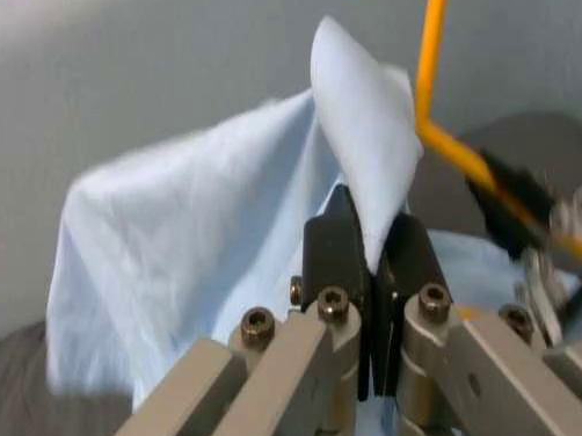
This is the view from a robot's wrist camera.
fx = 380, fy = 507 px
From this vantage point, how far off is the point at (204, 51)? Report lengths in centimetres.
approximately 51.8 centimetres
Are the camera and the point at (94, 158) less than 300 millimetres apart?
no
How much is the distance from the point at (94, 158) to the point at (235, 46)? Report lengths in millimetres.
approximately 246 millimetres
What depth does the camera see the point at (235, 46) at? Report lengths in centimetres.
approximately 52.0 centimetres
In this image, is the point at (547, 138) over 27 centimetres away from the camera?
yes
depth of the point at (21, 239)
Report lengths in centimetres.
approximately 62.1 centimetres
